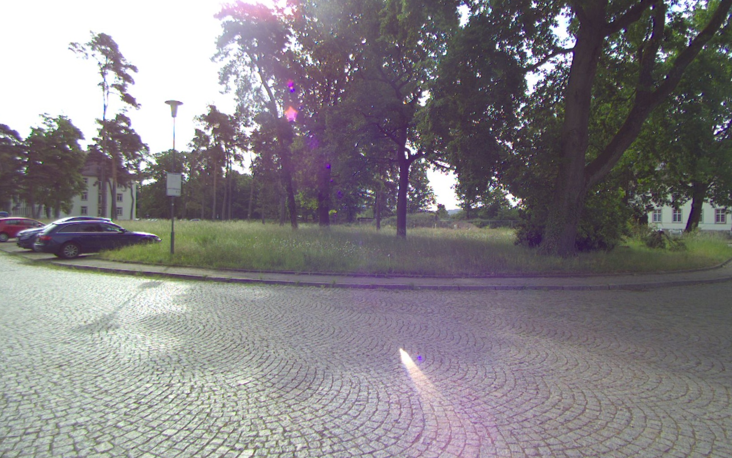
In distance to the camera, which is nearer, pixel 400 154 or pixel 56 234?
pixel 56 234

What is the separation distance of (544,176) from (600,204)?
2664mm

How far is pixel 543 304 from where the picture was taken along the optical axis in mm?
8493

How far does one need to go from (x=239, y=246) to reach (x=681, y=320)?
455 inches

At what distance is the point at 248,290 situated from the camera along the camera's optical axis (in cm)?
940

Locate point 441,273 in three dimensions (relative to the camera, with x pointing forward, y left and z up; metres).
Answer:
(12.52, -2.11, -1.21)

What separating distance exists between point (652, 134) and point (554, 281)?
13083mm

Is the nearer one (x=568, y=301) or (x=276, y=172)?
(x=568, y=301)

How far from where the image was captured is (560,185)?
17.1 meters

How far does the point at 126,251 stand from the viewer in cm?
1548

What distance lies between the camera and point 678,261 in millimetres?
16473

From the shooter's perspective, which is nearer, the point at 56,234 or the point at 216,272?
the point at 216,272

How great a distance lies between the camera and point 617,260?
50.7ft

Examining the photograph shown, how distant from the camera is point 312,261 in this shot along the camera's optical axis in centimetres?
1328

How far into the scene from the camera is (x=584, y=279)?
12.3 m

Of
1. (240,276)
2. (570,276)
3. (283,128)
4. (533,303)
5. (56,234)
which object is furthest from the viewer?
(283,128)

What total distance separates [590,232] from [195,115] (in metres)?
65.4

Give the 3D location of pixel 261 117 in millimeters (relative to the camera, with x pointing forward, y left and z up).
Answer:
(35621, 8579, 8789)

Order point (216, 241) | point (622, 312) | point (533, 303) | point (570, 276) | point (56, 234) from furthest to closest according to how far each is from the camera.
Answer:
point (56, 234) → point (216, 241) → point (570, 276) → point (533, 303) → point (622, 312)

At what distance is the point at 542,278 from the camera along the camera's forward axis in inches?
479

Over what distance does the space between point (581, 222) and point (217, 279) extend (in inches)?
666

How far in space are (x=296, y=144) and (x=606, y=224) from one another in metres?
29.1

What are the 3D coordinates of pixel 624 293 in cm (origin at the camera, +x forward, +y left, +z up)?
(1030, -588, -140)
